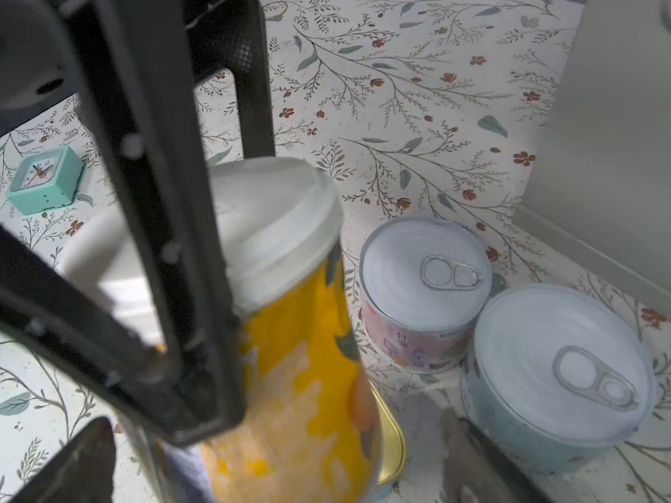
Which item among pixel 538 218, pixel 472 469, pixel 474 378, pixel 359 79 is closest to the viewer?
pixel 472 469

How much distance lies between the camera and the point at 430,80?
17.43 inches

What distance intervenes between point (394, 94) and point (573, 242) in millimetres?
222

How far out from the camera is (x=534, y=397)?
0.21 meters

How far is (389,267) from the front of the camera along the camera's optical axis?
0.851 ft

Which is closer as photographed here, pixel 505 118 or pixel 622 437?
pixel 622 437

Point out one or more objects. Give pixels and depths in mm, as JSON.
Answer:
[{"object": "yellow can", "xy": [288, 387], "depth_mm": 82}]

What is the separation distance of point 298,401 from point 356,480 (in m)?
0.03

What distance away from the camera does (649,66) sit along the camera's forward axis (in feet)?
0.67

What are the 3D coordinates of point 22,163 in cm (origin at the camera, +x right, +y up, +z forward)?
(-34.6, 9.0, 40.7)

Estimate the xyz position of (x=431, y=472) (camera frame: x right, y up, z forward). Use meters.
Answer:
(0.051, -0.115, 0.256)

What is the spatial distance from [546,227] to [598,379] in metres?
0.12

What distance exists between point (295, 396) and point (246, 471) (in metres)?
0.02

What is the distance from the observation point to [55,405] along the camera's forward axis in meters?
0.29

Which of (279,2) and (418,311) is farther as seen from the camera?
(279,2)

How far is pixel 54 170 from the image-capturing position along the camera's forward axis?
38.9 centimetres

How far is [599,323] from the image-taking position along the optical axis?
0.752 ft

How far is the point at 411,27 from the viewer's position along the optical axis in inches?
19.72
